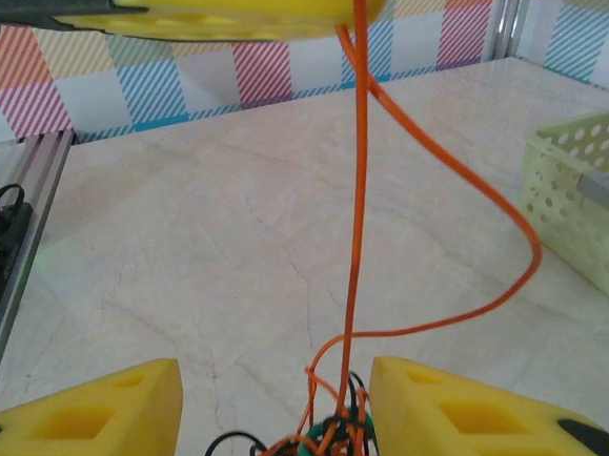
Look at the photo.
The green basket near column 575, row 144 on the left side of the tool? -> No.
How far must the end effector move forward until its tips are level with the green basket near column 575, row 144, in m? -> 0.253
